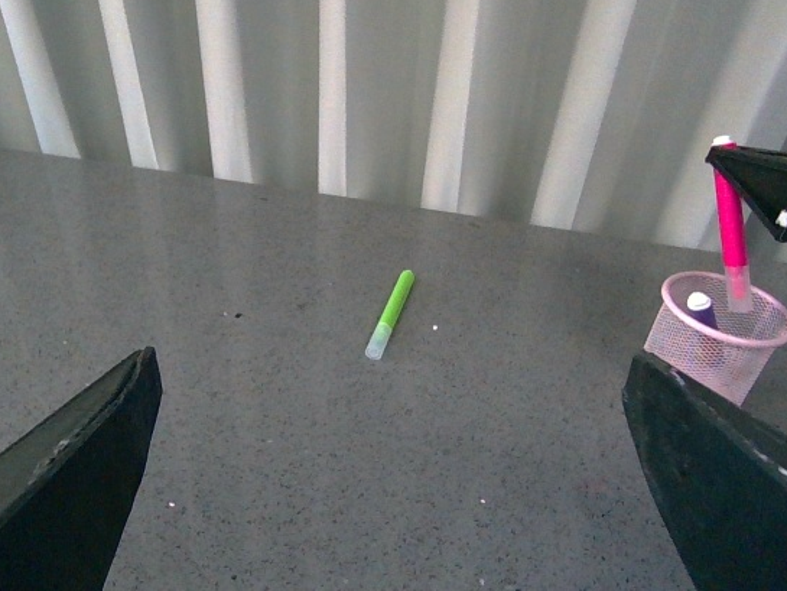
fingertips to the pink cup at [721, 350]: 41.2 centimeters
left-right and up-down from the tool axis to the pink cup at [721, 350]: right 26.9 centimeters / down 19.6 centimeters
